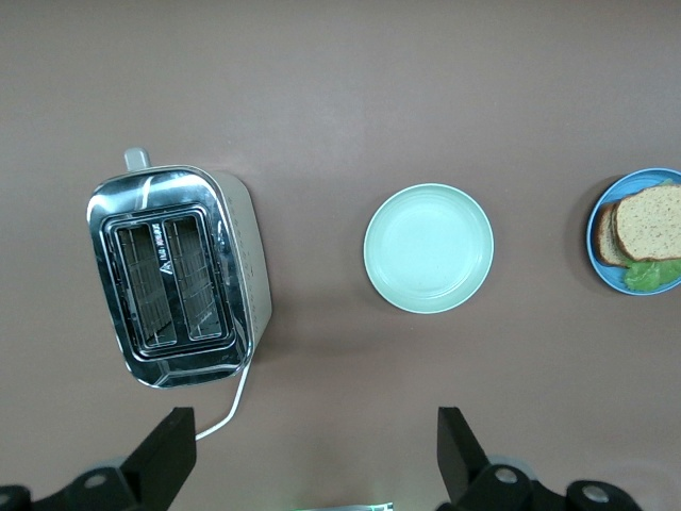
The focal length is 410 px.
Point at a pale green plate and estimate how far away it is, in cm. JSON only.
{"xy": [429, 242], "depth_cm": 63.7}
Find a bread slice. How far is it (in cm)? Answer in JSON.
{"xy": [646, 217], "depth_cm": 60.0}
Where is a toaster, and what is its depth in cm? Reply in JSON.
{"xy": [178, 245], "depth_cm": 46.7}
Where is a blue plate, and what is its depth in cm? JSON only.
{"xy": [632, 183], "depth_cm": 63.0}
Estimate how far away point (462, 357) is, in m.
0.68
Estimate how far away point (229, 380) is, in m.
0.67
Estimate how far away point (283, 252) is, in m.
0.64
